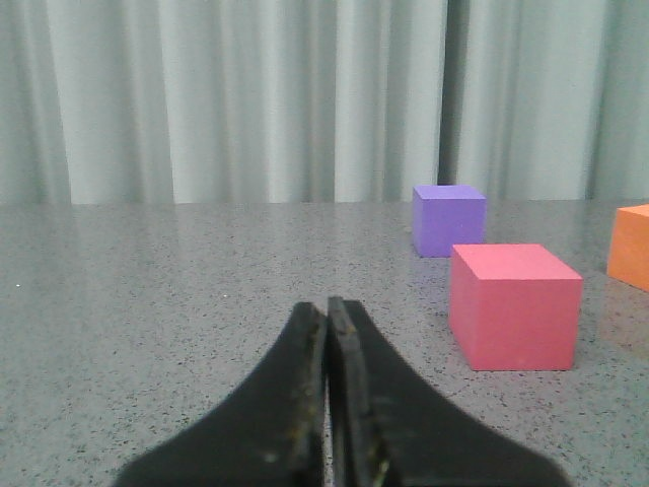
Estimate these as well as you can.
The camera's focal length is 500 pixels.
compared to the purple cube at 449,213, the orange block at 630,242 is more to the right in this shot.
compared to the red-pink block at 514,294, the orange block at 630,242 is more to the right in this shot.
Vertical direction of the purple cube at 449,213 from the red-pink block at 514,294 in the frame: up
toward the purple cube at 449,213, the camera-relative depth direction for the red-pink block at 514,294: farther
